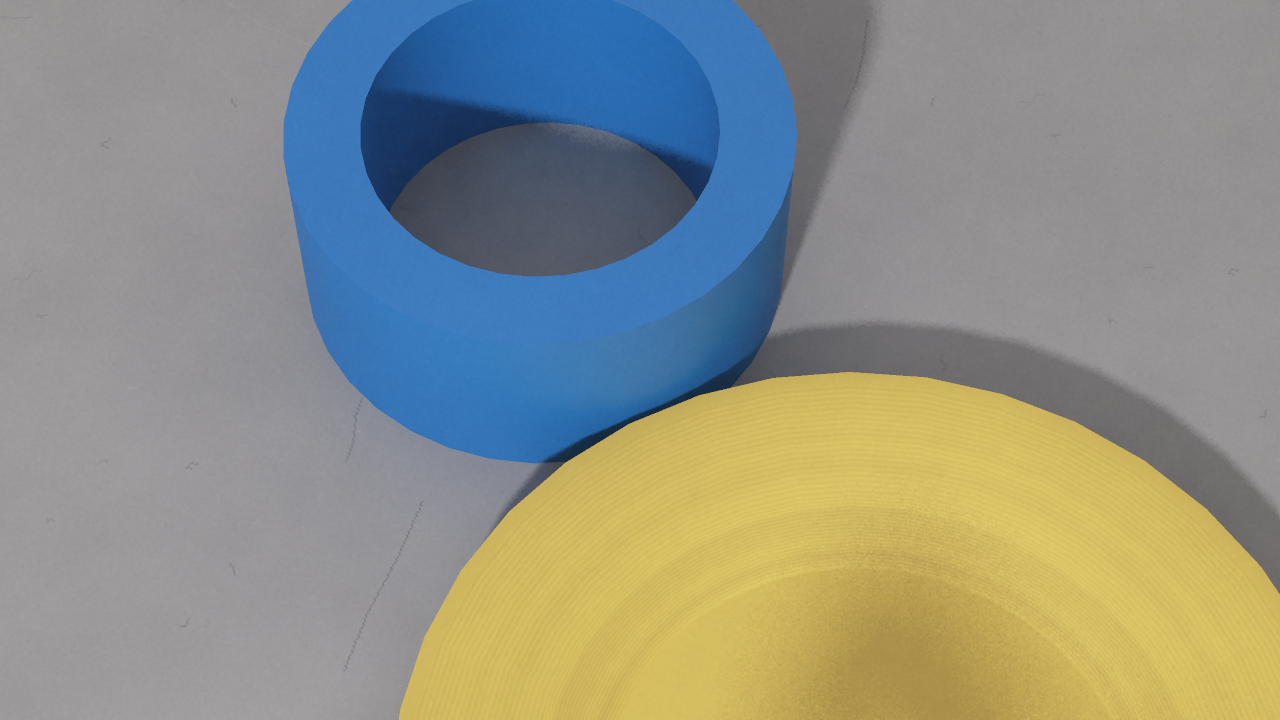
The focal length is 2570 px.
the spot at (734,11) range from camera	559 millimeters
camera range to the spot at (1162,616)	523 millimeters
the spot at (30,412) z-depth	559 millimeters
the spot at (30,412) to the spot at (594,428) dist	124 millimeters
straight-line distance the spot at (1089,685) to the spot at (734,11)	163 millimeters
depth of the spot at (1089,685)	523 millimeters
